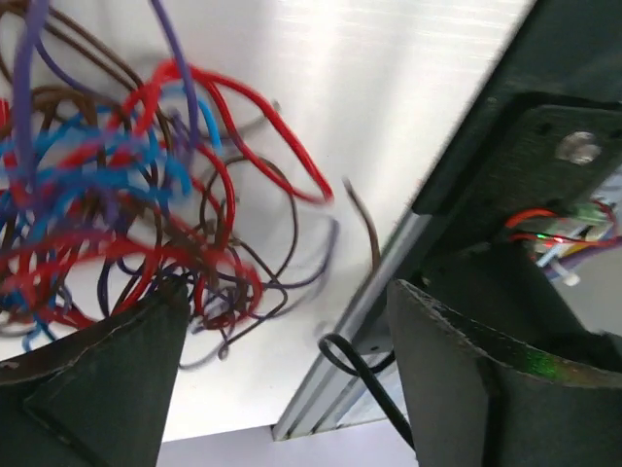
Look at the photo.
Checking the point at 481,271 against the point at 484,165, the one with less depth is the point at 484,165.
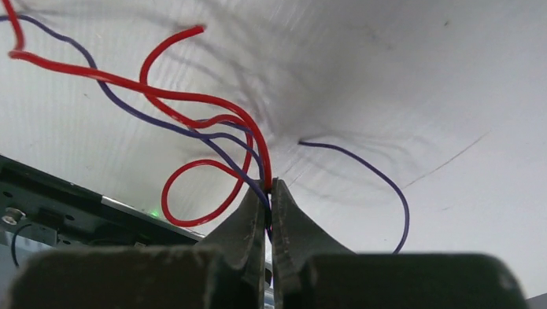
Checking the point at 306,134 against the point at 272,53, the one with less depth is the point at 272,53.
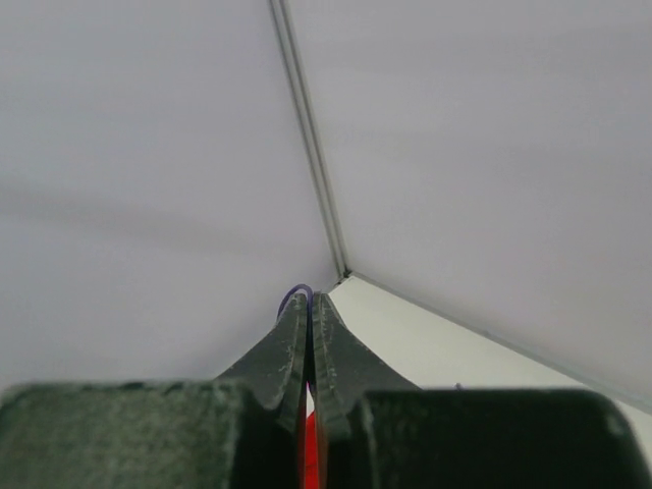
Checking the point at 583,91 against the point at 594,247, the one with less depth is the point at 583,91.
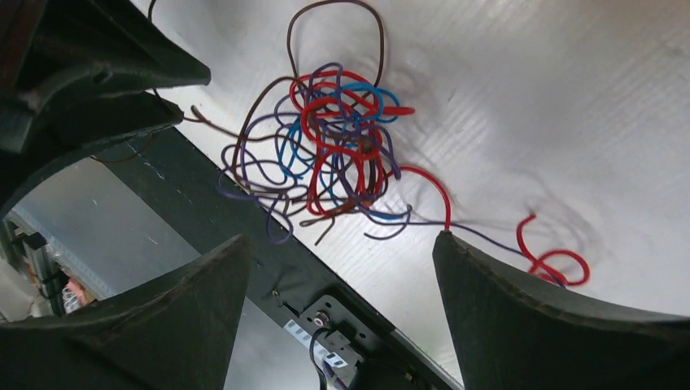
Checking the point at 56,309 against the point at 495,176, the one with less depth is the point at 495,176.
